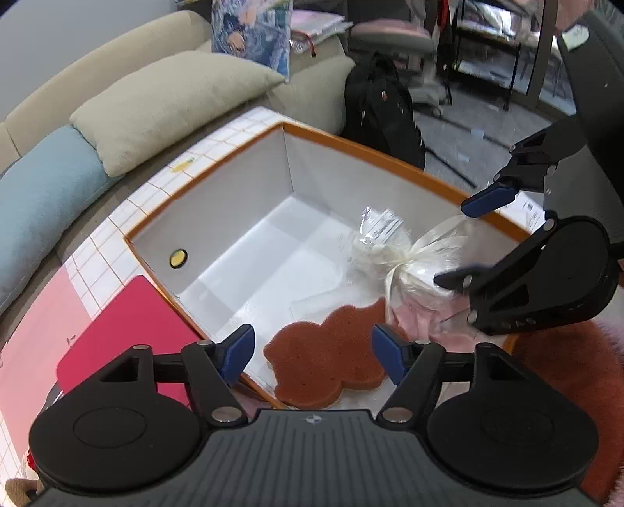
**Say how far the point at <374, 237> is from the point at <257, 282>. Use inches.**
6

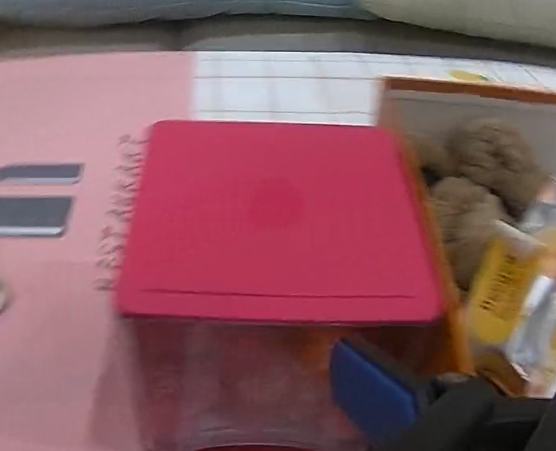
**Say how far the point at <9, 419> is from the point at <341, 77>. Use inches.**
16

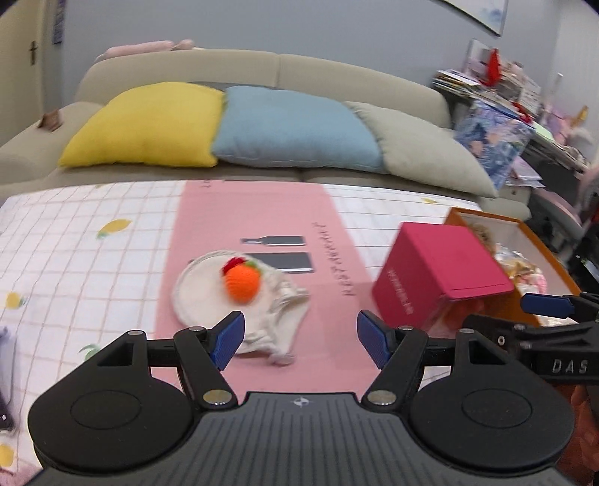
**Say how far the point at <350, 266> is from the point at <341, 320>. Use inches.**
4

